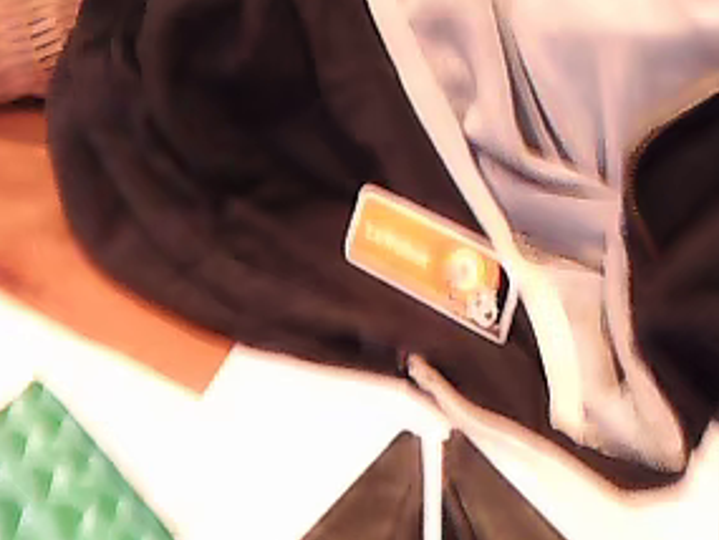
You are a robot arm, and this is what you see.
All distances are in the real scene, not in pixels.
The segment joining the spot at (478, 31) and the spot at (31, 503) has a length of 27 centimeters.
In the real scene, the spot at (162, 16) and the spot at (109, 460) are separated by 26 centimeters, point to point.
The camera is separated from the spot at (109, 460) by 37 centimeters.
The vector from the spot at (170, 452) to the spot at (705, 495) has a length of 20 centimeters.
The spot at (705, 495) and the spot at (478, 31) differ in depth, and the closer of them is the spot at (705, 495).
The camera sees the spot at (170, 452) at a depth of 45 centimeters.
